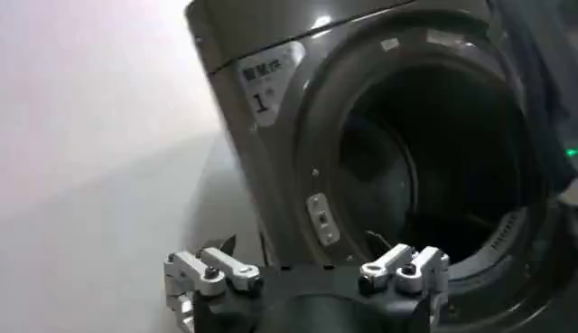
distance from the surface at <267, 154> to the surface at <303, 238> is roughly 15.2 centimetres
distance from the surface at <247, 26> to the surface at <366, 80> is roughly 22.2 centimetres
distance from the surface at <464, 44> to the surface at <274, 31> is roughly 35.8 centimetres
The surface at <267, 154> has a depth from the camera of 50.2 centimetres.
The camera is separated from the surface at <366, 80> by 52.5 centimetres.
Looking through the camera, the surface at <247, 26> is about 49.7 centimetres away.
